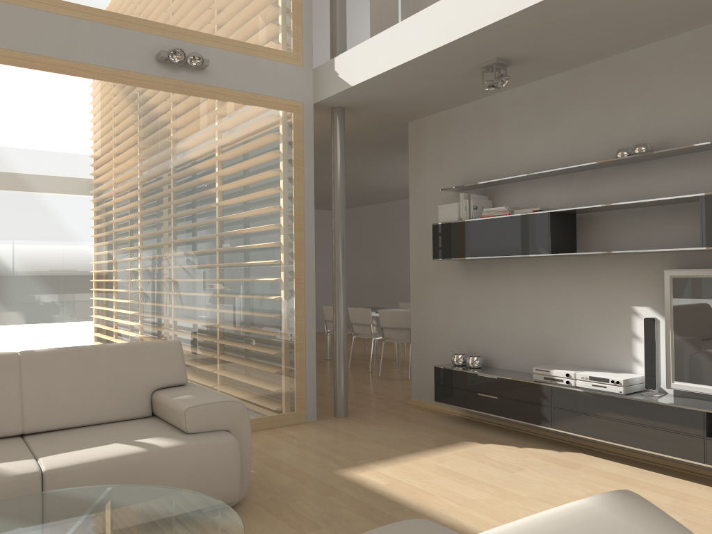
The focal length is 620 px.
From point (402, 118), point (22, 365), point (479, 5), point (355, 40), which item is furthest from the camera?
point (355, 40)

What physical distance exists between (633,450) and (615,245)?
137cm

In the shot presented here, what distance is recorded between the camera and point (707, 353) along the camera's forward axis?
3.60 meters

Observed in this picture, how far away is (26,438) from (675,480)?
11.8 ft

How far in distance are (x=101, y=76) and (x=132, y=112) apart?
303mm

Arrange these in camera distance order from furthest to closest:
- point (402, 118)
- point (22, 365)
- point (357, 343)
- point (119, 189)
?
point (357, 343)
point (402, 118)
point (119, 189)
point (22, 365)

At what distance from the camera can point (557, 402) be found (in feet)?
13.8

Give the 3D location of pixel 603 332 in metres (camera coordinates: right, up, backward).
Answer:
(1.71, -0.45, -4.25)

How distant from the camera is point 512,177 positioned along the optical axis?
4.65m

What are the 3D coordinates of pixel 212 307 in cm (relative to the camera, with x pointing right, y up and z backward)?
(-110, -31, -472)

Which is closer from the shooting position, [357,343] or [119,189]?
[119,189]

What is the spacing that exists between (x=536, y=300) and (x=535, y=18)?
208cm

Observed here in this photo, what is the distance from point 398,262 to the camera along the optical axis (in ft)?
39.6

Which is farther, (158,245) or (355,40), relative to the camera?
(355,40)

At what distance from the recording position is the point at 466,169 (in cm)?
532

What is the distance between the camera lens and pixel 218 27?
4.80 m

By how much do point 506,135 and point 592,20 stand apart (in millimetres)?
1416

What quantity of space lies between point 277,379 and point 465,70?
280 centimetres

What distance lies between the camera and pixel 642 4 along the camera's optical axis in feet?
11.1

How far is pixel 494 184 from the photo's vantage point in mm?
4979

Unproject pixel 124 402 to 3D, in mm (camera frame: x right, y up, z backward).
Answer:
(-1289, -754, -3438)

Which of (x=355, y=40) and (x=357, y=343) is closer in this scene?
(x=355, y=40)

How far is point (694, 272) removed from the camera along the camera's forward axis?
144 inches
